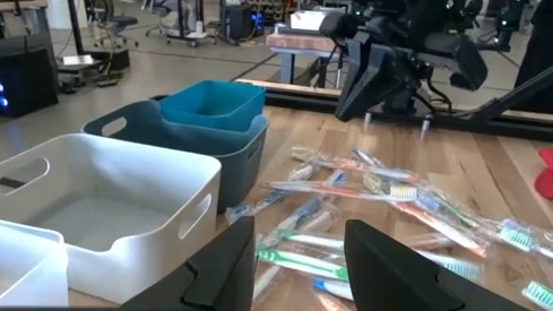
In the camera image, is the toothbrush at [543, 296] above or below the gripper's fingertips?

The toothbrush at [543, 296] appears below the gripper's fingertips in the camera image.

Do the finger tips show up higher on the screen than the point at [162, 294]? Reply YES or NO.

YES.

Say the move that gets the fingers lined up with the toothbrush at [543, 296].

It needs 0.23 m to the right and 0.15 m down.

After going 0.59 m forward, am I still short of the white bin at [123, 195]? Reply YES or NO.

NO

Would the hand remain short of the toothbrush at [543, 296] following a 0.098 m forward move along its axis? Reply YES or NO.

YES

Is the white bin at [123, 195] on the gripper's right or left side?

That's left.

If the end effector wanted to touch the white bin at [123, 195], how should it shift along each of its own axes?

The TCP reaches the white bin at [123, 195] after a tool-frame translation of 0.18 m to the left, 0.11 m down and 0.30 m forward.

